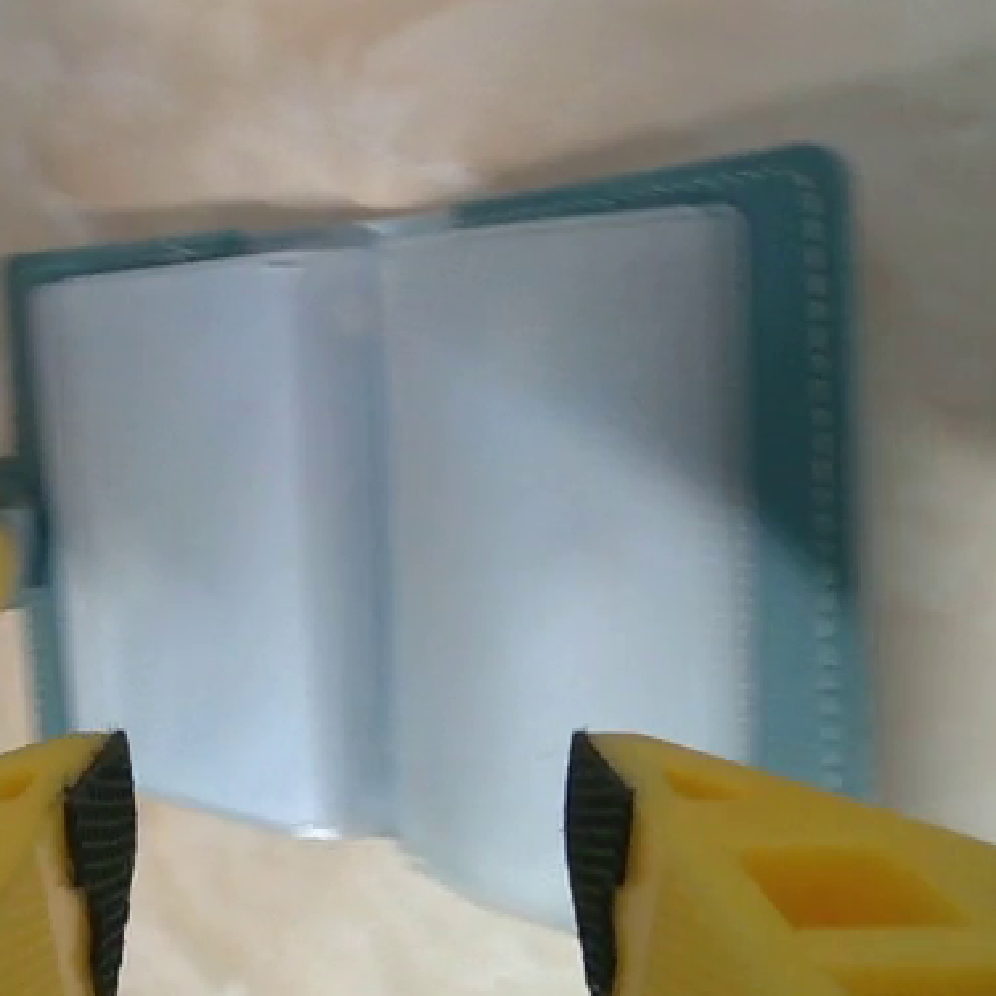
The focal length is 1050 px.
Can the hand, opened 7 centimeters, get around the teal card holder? no
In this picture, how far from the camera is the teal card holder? 16.4 centimeters
